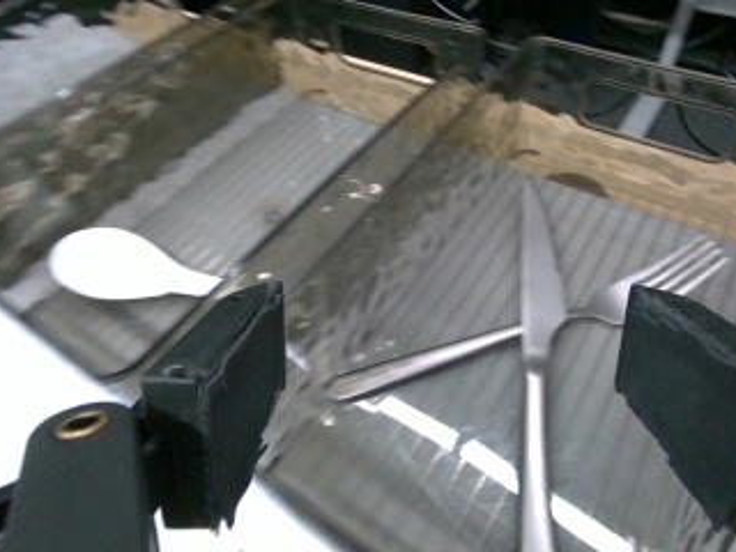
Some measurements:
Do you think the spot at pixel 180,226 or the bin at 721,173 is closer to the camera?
the bin at 721,173
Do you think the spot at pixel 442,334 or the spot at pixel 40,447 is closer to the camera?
the spot at pixel 40,447
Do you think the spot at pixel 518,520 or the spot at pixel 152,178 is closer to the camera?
the spot at pixel 518,520
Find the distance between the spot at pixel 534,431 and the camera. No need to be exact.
about 0.21 m
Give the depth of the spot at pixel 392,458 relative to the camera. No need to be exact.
about 0.21 m
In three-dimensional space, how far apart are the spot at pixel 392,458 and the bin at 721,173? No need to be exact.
about 0.23 m
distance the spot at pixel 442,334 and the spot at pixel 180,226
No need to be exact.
about 0.18 m
